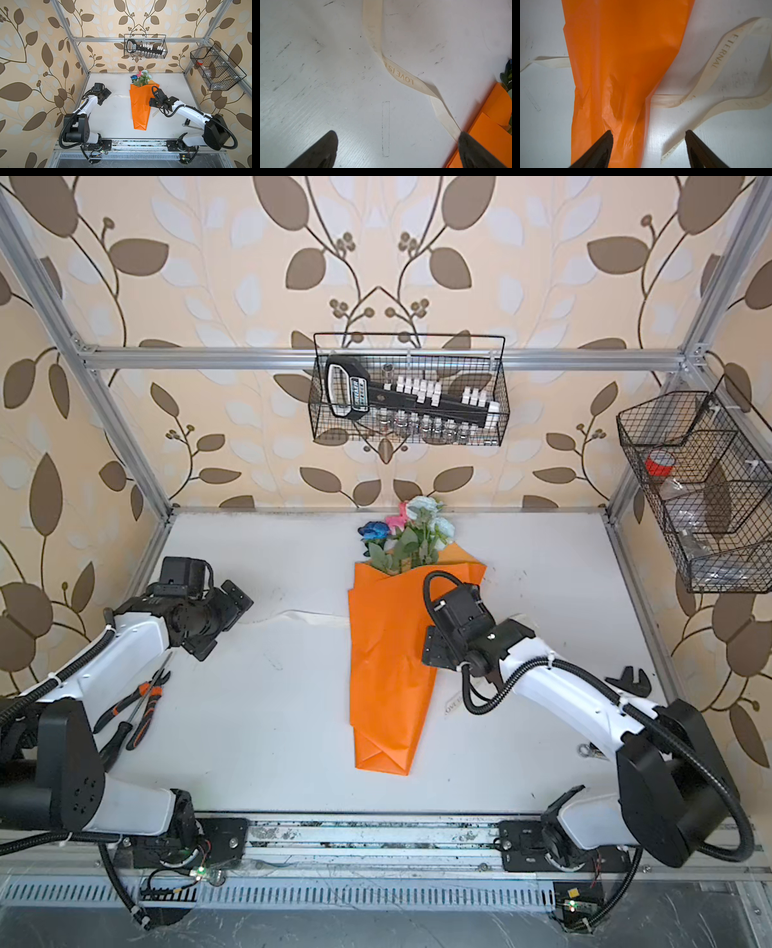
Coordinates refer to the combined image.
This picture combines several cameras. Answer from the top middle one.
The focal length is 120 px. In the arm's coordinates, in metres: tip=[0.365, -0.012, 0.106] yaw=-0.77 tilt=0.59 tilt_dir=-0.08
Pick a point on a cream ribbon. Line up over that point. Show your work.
Cream ribbon: at (401, 76)
Going straight down, the gripper lands at: (366, 100)
Gap right in the picture ≈ 0.056 m
Gap up in the picture ≈ 0.030 m
Picture right, in the arm's axes = (cos(yaw), sin(yaw)) = (cos(-0.77), sin(-0.77)) = (0.718, -0.696)
Picture up, in the arm's axes = (-sin(yaw), cos(yaw)) = (0.696, 0.718)
Move = gap right * picture right + gap up * picture up = 0.056 * (0.718, -0.696) + 0.030 * (0.696, 0.718) = (0.061, -0.017) m
Target = tip + move = (0.365, -0.012) + (0.061, -0.017) = (0.426, -0.029) m
Distance to move = sqrt(0.061^2 + (-0.017)^2) = 0.063 m
Lined up before moving (within 0.02 m)? 0.063 >= 0.02, so no
